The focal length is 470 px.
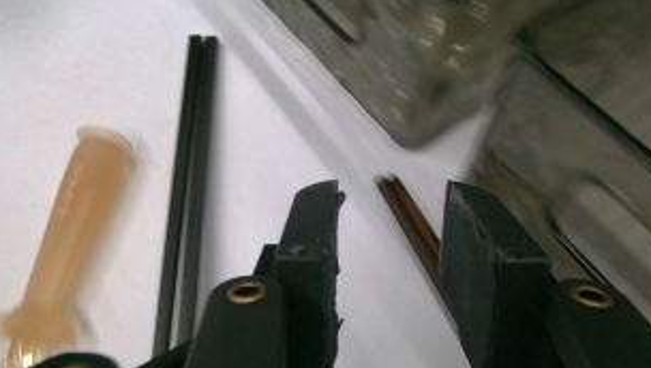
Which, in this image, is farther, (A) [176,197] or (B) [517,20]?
(A) [176,197]

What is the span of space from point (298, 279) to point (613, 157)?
0.268 ft

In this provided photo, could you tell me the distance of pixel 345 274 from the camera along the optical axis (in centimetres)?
16.6

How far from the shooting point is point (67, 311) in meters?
0.162

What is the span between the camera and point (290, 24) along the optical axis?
0.728ft

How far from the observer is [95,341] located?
0.160 m

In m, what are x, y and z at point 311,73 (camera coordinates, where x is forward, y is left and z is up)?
(0.213, 0.006, 0.050)

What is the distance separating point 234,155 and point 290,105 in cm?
3.3

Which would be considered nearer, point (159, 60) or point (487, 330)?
point (487, 330)

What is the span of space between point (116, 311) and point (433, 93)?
0.134 meters

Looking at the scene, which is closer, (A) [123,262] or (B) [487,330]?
(B) [487,330]

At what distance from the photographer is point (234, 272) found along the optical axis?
16.8 cm

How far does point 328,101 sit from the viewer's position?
0.671 ft

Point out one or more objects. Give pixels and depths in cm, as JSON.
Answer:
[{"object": "brown sticks", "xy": [416, 225], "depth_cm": 17.3}]

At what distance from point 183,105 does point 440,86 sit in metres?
0.109

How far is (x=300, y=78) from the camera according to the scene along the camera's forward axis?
0.695 ft

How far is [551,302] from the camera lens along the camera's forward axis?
0.218ft

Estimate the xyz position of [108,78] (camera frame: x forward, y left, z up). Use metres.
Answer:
(0.219, 0.100, 0.049)
